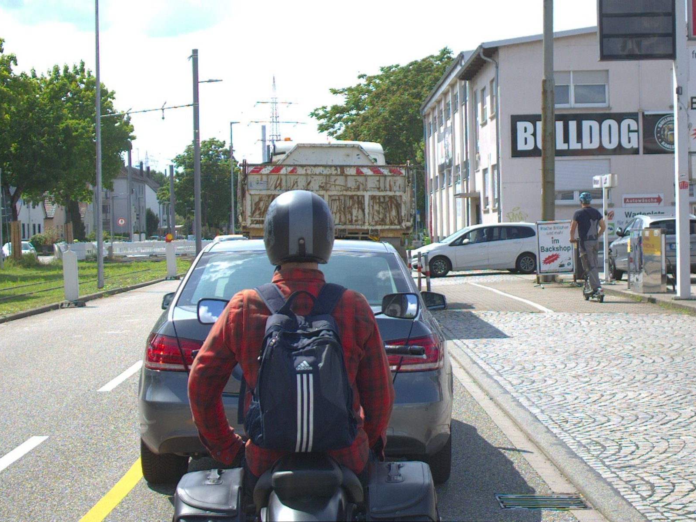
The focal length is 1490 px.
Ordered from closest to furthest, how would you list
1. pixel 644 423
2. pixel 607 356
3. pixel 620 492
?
pixel 620 492 → pixel 644 423 → pixel 607 356

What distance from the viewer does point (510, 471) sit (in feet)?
31.4

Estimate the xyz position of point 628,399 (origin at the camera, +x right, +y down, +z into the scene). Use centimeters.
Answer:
(243, 120, 1290)

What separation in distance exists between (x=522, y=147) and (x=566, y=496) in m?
41.3

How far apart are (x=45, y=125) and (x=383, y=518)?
6911cm

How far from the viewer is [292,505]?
4.56 meters

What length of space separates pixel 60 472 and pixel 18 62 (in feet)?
170

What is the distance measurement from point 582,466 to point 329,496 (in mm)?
5377

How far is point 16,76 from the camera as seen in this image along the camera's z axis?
58846mm

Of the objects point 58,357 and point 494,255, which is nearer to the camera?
point 58,357

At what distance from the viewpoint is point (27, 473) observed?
9411 millimetres

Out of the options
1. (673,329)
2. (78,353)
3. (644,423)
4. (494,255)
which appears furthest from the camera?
(494,255)

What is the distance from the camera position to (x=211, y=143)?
6999 cm

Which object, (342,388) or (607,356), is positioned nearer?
(342,388)

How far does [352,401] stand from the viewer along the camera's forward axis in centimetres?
459

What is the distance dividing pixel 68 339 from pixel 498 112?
36.6m

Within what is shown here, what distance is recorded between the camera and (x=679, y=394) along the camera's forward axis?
13.1m

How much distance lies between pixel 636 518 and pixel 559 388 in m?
6.12

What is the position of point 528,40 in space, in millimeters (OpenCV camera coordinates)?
(5952, -7248, 49194)

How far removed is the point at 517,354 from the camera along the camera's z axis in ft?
57.6

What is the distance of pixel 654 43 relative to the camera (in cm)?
2538

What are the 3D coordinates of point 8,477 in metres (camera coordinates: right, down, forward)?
(-2.12, 1.34, 9.33)

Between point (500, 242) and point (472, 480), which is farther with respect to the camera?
point (500, 242)
